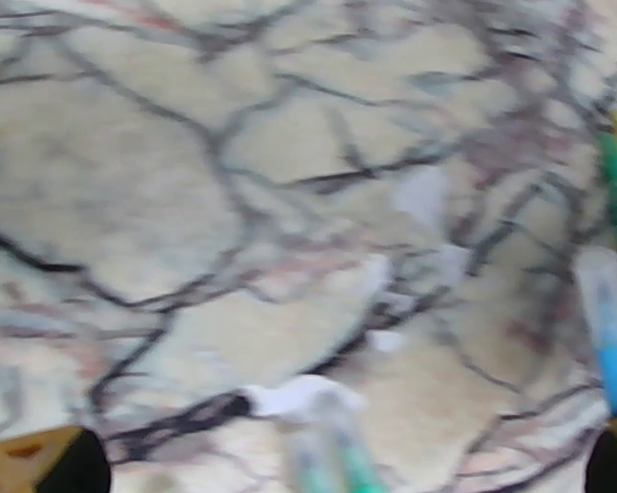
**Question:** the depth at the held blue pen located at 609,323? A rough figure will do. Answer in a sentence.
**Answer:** The distance from the camera to the held blue pen located at 609,323 is 21 centimeters.

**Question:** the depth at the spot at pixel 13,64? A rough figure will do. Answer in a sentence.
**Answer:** The distance from the camera to the spot at pixel 13,64 is 23 centimeters.

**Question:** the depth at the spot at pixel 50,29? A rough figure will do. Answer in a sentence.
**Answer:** The distance from the camera to the spot at pixel 50,29 is 24 centimeters.

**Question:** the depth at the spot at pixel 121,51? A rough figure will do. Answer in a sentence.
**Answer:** The distance from the camera to the spot at pixel 121,51 is 25 centimeters.

